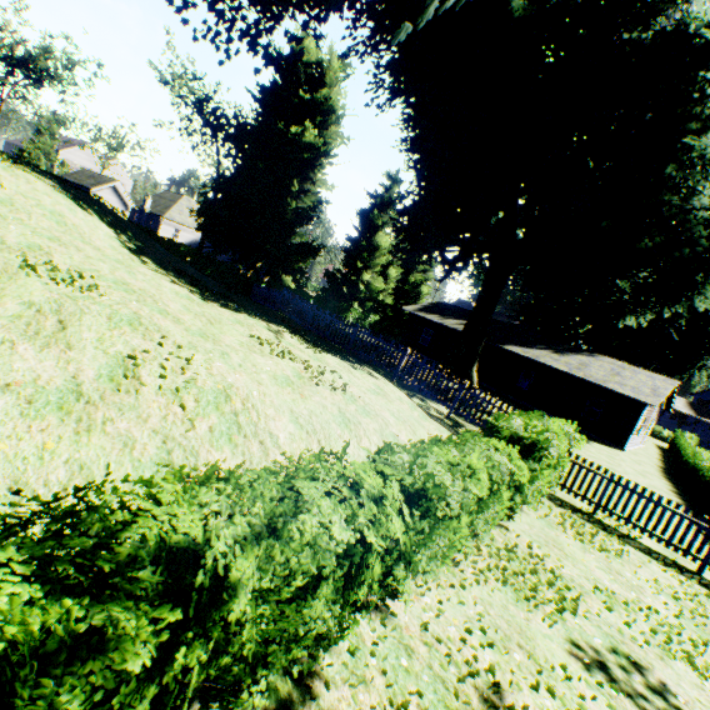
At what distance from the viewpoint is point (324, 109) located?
1428 inches

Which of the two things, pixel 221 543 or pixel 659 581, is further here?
pixel 659 581

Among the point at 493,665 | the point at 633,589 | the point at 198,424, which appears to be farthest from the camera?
the point at 633,589

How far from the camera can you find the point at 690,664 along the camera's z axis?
644 centimetres

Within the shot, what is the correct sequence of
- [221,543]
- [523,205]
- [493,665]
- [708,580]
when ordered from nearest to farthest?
[221,543]
[493,665]
[708,580]
[523,205]

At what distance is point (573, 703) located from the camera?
189 inches

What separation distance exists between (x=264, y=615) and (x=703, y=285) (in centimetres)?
2923

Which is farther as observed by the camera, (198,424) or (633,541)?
(633,541)

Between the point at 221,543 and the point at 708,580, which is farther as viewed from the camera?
the point at 708,580

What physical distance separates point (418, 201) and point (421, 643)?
30.6 m

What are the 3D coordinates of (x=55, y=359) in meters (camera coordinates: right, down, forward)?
(-4.03, 0.06, 5.30)

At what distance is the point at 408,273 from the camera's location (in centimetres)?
5067

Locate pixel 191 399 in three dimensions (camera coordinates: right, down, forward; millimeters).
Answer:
(-2475, 667, 6018)

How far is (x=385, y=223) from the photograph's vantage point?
40698 millimetres

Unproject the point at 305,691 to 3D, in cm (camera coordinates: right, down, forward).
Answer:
(-45, 307, 369)

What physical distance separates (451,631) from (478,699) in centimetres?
82

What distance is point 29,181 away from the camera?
10816 mm

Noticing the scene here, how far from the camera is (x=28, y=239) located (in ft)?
25.4

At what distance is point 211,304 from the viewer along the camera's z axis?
11111mm

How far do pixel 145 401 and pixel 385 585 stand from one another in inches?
157

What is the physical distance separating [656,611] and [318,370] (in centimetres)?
818

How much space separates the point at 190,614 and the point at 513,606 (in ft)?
18.3

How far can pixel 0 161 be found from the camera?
10594mm
